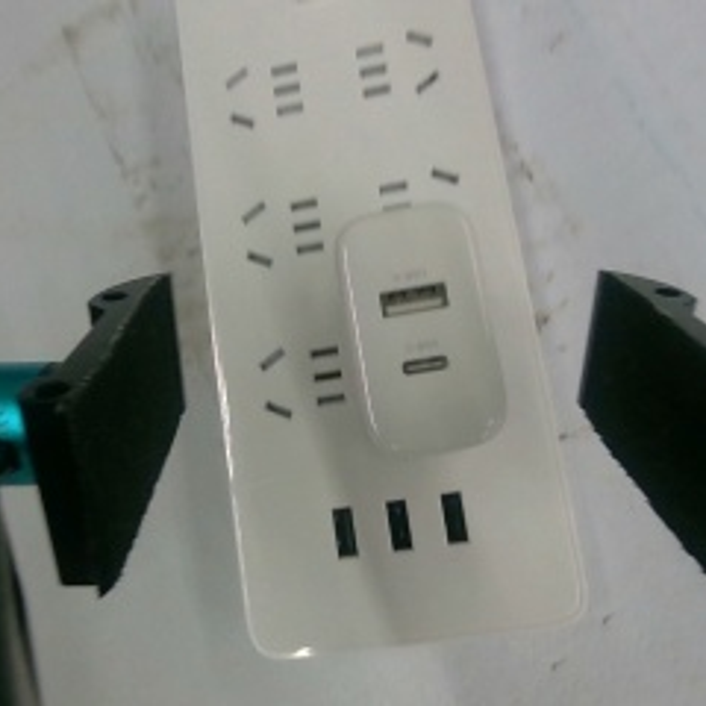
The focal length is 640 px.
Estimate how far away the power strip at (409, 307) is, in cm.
17.1
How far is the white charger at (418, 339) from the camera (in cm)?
17.1
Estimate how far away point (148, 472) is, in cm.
9.8
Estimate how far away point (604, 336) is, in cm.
11.2
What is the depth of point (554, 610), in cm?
15.3
